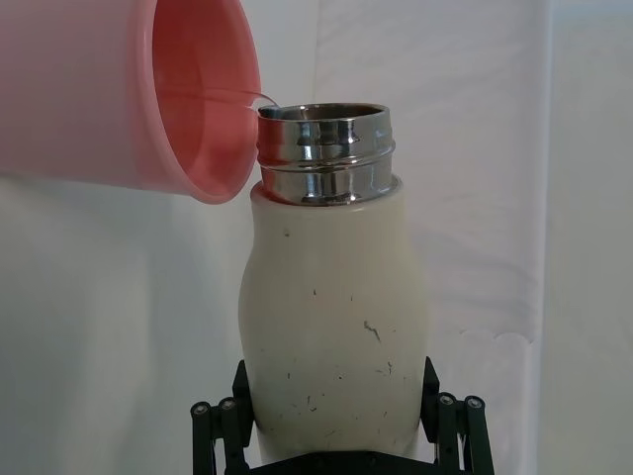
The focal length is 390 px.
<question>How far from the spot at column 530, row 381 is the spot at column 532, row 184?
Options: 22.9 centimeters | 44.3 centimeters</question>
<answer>22.9 centimeters</answer>
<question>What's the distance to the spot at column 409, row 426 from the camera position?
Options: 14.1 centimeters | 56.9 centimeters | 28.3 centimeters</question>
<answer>14.1 centimeters</answer>
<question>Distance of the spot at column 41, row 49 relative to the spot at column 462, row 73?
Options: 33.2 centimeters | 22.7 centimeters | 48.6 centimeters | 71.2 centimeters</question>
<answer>48.6 centimeters</answer>
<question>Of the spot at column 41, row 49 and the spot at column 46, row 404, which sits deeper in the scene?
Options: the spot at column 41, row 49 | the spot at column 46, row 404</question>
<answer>the spot at column 46, row 404</answer>
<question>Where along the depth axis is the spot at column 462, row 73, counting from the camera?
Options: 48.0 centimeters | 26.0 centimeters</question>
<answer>48.0 centimeters</answer>
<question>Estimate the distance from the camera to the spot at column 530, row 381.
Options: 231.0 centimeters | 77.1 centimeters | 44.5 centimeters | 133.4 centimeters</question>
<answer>44.5 centimeters</answer>
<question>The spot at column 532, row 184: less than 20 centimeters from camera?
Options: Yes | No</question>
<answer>No</answer>
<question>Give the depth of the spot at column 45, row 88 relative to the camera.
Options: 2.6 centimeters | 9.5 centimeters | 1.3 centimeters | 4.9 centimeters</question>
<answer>9.5 centimeters</answer>
